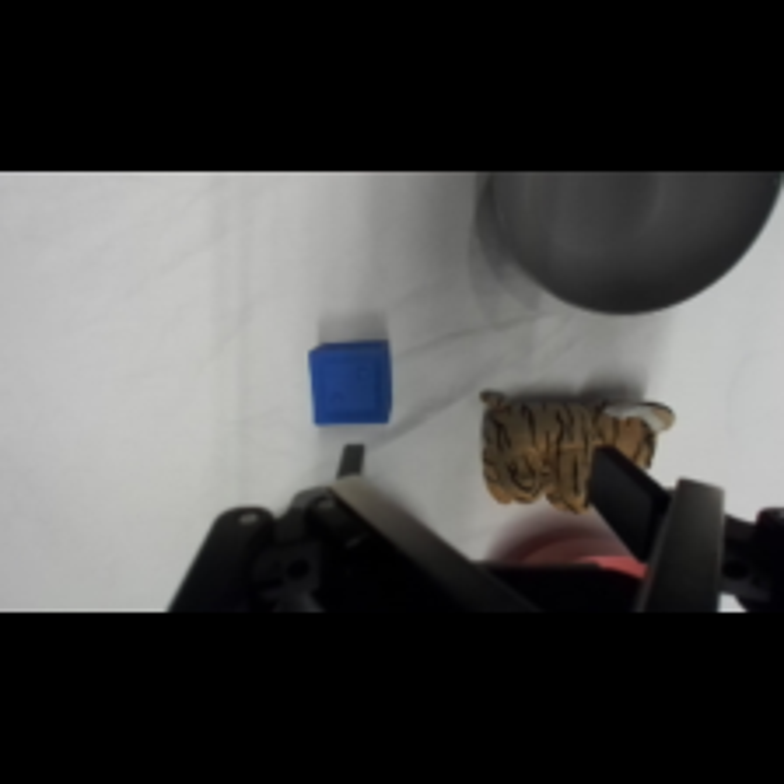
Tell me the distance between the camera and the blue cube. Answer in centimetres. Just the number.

31

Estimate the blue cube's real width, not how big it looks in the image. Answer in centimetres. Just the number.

6

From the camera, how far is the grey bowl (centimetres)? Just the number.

32

